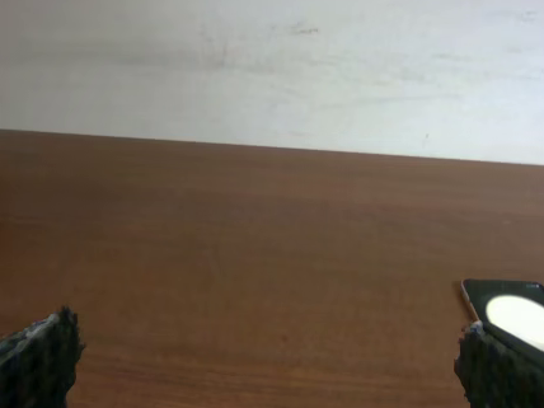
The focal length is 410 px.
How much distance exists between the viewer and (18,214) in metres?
0.464

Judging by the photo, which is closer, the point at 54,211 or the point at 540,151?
the point at 54,211

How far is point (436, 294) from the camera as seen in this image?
14.07 inches

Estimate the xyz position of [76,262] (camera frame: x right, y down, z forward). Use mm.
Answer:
(-185, 55, 393)

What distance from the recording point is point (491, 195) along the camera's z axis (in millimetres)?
512

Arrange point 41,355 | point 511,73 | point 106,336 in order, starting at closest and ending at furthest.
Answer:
point 41,355
point 106,336
point 511,73

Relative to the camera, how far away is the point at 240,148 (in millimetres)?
630

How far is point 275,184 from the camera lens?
53.0 cm

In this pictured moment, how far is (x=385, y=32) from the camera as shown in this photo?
1.750 ft

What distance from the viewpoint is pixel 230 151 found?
2.021 feet

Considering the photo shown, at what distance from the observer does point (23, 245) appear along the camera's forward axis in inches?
16.28

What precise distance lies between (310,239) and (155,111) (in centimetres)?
34.8

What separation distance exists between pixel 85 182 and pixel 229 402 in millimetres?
371

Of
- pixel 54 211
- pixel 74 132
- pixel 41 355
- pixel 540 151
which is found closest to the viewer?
pixel 41 355

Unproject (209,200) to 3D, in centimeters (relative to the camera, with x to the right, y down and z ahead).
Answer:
(-7.5, -0.5, 49.3)

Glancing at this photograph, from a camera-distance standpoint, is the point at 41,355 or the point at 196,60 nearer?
the point at 41,355

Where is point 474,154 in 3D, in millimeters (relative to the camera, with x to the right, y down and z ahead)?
(296, -73, 595)

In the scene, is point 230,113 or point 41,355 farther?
point 230,113

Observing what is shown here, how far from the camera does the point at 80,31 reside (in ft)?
1.928

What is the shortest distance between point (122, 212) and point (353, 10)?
0.383 meters

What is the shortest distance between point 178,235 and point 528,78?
19.35 inches

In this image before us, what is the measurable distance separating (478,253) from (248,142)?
1.192ft

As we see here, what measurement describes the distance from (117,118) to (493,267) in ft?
1.828
